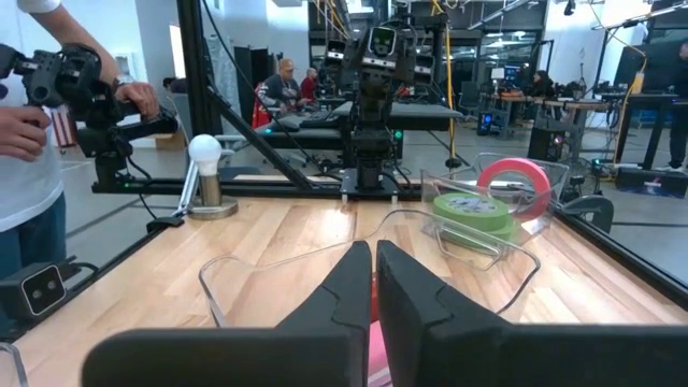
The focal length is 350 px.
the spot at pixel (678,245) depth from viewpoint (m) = 2.494
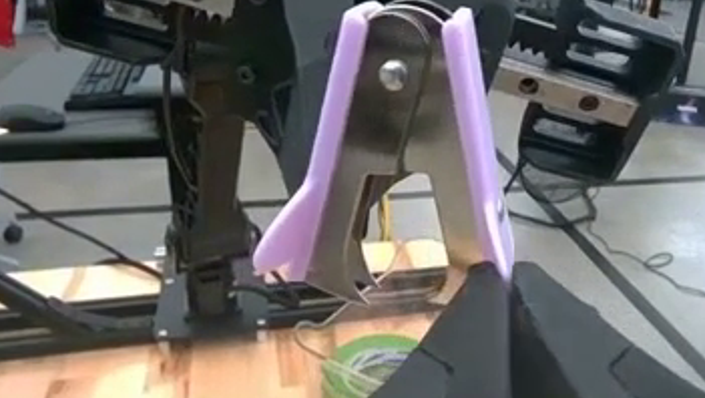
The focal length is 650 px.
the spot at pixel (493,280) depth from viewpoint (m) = 0.095
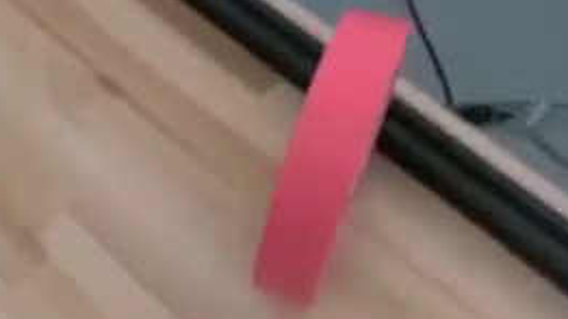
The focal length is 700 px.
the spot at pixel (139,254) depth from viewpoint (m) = 0.343
